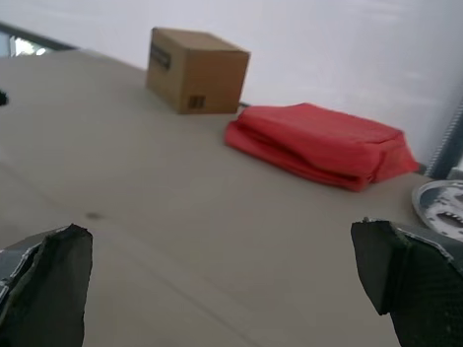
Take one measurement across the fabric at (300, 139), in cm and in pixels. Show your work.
True span: about 24.8 cm
Endpoints: (232, 121), (415, 170)
Apparent span = sqrt((415 - 232)^2 + (170 - 121)^2) = 189 px
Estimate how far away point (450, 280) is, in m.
0.068
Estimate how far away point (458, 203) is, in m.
0.416
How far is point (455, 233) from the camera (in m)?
0.360
